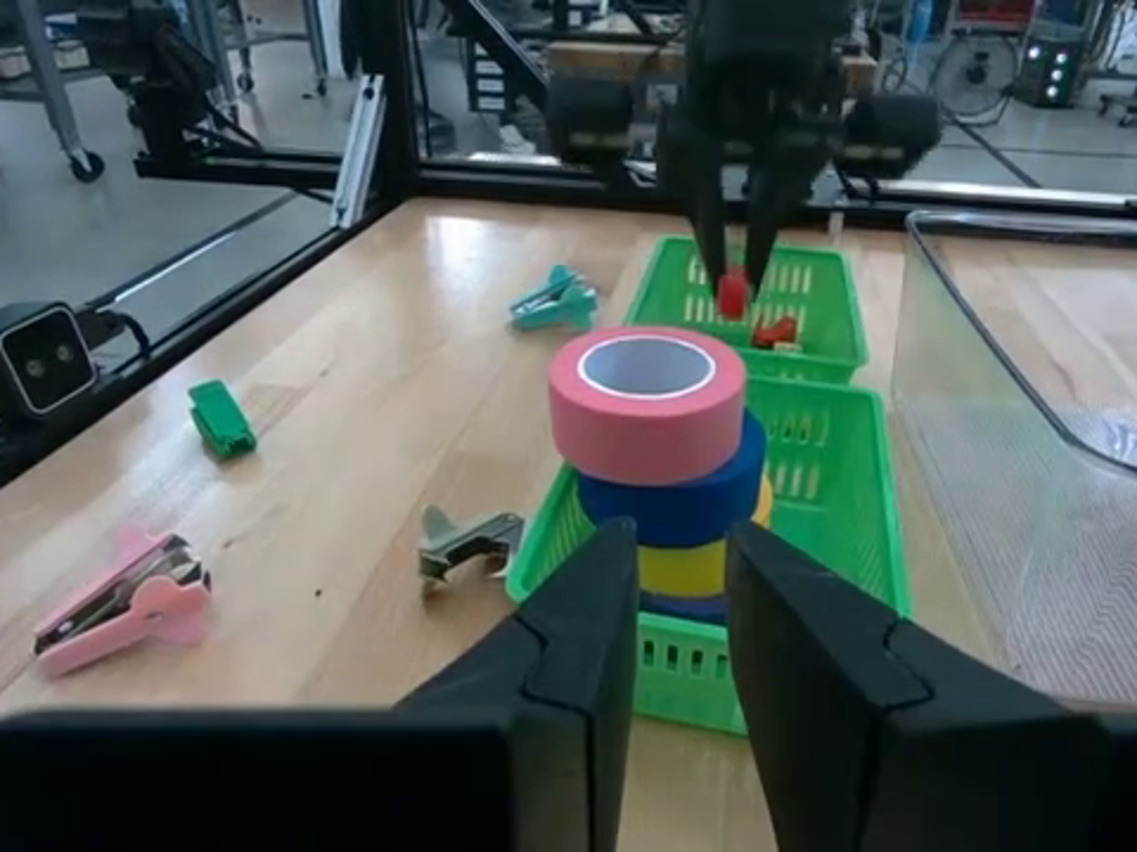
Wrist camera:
How wide is the pink tape roll, for grasping purposes?

2.2 inches

What's the z-distance of the teal staple remover seen at (562,304) from the camera?

19.4 inches

Which of these is closer to the viewer: the green basket seen at (825,422) or the pink tape roll?

the pink tape roll

